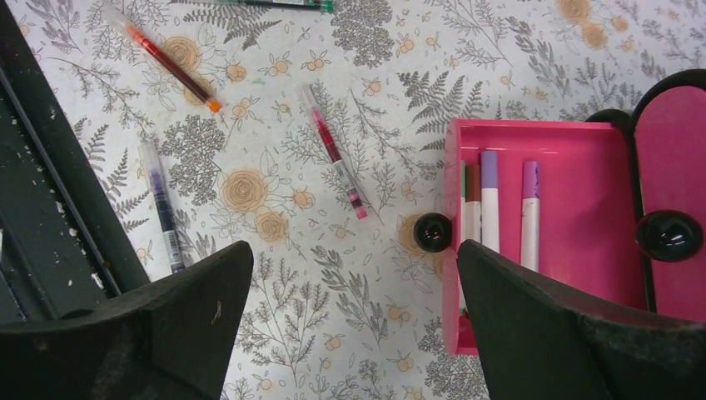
Fingertips to the red pen at (305, 89): how far, in centimeters? Just the number. -> 24
